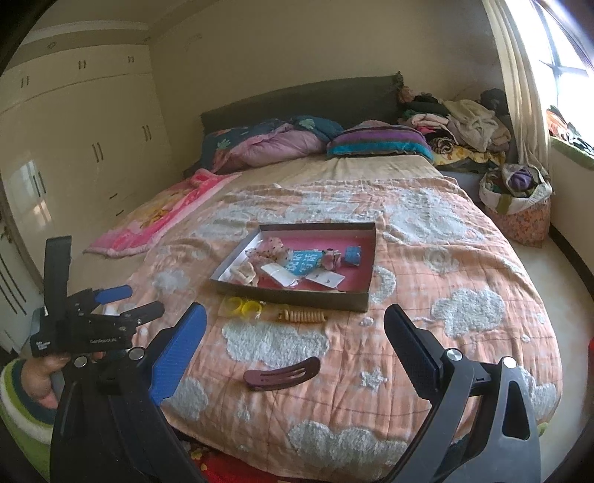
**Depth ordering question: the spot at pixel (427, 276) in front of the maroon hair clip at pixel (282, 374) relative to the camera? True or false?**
False

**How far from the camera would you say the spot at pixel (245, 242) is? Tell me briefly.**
In this image, the depth of the spot at pixel (245, 242) is roughly 54.9 centimetres.

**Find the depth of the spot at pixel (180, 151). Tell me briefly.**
From where the picture was taken, the spot at pixel (180, 151) is about 261.9 centimetres away.

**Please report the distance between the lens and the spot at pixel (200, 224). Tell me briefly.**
The depth of the spot at pixel (200, 224) is 80.3 centimetres.

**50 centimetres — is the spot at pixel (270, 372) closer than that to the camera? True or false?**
True

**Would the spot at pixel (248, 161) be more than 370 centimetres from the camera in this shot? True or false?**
False

